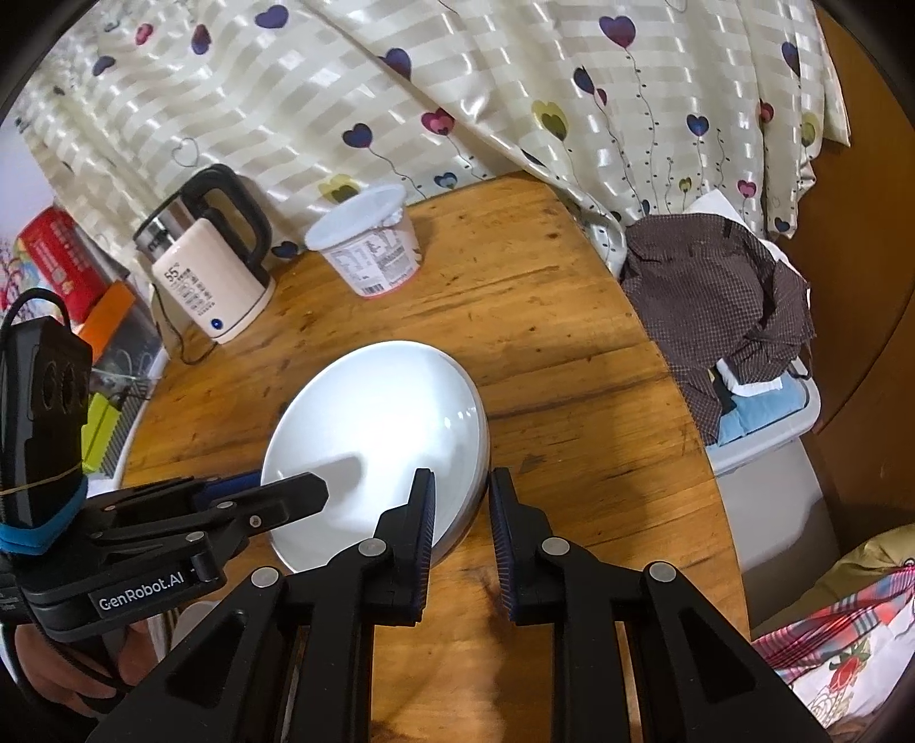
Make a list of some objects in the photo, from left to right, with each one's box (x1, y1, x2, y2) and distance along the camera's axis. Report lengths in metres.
1. electric kettle: [133, 164, 276, 343], 0.360 m
2. plastic cup with lid: [305, 184, 421, 298], 0.304 m
3. brown checkered cloth: [620, 214, 814, 444], 0.425 m

